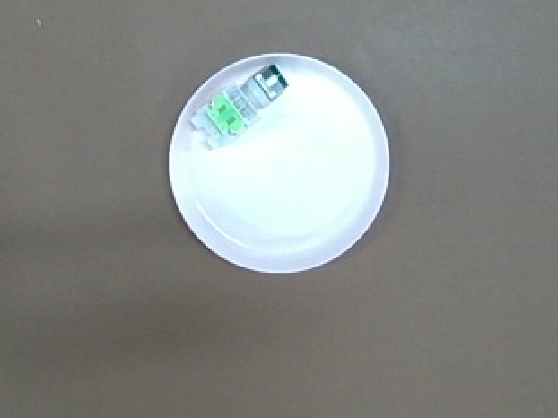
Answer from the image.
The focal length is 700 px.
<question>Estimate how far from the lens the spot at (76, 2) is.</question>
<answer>Approx. 57.9cm.</answer>
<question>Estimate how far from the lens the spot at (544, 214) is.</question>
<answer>Approx. 60.8cm.</answer>
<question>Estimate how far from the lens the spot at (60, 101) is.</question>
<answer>Approx. 59.0cm.</answer>
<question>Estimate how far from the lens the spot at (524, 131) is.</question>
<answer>Approx. 59.9cm.</answer>
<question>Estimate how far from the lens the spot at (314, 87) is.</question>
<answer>Approx. 58.5cm.</answer>
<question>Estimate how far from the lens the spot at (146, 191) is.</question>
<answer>Approx. 60.0cm.</answer>
